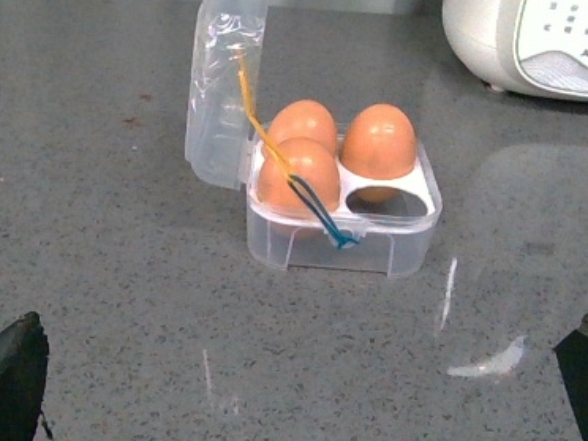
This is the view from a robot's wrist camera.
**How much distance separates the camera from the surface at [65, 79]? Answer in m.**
0.512

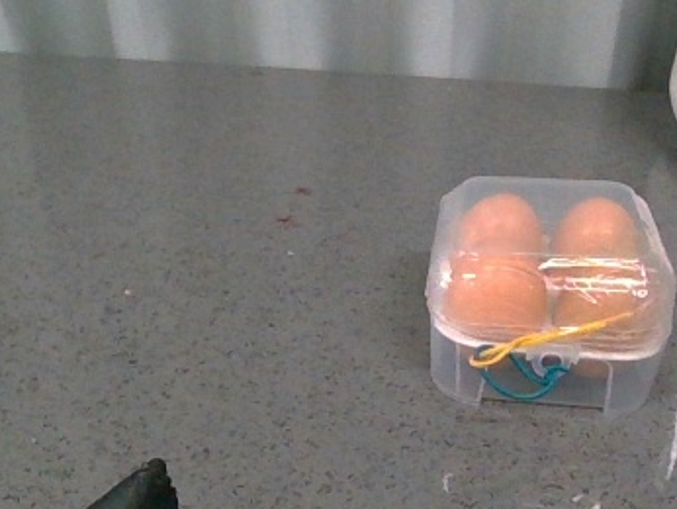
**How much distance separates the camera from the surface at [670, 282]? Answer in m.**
0.294

